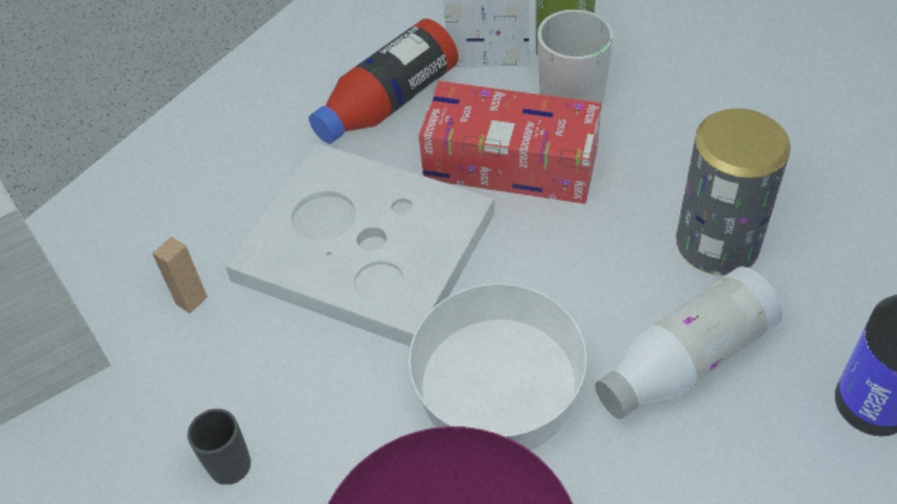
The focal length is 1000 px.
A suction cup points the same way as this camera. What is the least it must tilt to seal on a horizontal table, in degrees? About 38°.
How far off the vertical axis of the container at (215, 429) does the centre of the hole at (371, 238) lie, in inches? About 7.7 inches.
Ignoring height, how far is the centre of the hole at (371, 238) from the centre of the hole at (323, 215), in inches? About 1.8 inches.
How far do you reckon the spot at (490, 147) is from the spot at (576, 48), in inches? About 5.8 inches.
